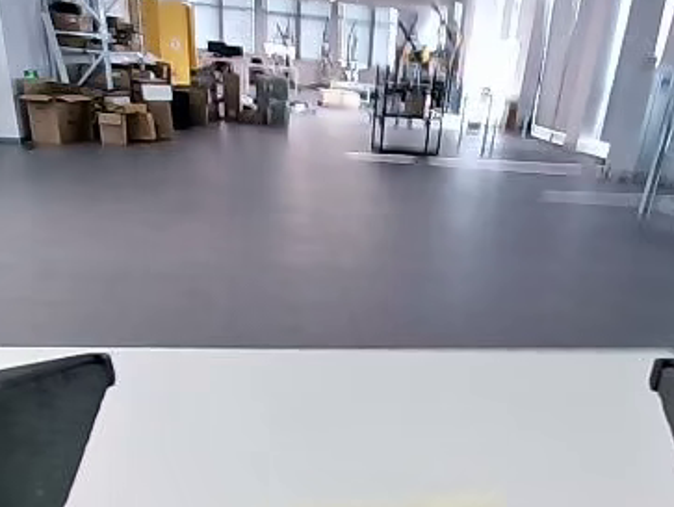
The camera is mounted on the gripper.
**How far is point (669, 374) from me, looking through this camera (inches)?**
Point (669, 374) sits about 3.4 in away.

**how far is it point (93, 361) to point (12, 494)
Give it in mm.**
Roughly 28 mm in a straight line.

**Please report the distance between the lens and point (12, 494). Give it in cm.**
Somewhere near 7.3 cm.

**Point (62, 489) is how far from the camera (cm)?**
Roughly 8.6 cm from the viewpoint.

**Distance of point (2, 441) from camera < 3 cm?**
no

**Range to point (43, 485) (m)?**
0.082 m.

